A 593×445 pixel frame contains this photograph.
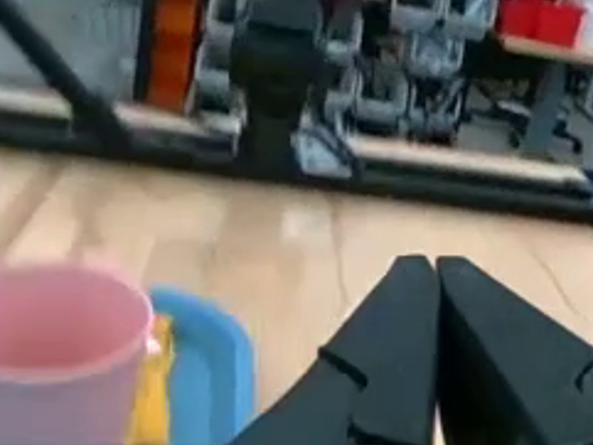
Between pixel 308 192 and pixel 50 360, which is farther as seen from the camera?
pixel 308 192

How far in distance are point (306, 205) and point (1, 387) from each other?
452mm

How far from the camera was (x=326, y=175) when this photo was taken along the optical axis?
2.397 ft

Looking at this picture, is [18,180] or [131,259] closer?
[131,259]

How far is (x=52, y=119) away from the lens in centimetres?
73.8

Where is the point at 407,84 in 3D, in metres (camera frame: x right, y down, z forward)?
(0.324, -0.403, 2.285)

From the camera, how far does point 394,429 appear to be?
0.205ft

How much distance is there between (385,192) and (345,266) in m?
0.15

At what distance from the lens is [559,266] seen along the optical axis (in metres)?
0.66

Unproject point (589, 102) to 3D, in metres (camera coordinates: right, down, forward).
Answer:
(1.386, -0.570, 3.650)

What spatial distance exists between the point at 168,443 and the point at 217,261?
0.20 meters

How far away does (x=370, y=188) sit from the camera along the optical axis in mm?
735

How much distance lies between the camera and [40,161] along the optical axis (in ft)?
2.27

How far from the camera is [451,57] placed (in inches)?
87.51

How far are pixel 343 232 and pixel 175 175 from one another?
16.2cm

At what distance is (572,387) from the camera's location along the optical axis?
6.7 cm

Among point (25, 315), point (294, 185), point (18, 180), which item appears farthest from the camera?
point (294, 185)

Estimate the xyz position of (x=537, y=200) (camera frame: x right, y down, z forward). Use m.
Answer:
(0.232, -0.022, 0.753)

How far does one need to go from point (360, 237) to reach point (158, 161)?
19.7 cm

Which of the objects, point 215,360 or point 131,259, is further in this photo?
point 131,259

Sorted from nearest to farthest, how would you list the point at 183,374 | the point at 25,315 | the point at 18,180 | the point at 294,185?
the point at 25,315 → the point at 183,374 → the point at 18,180 → the point at 294,185

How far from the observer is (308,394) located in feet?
0.23
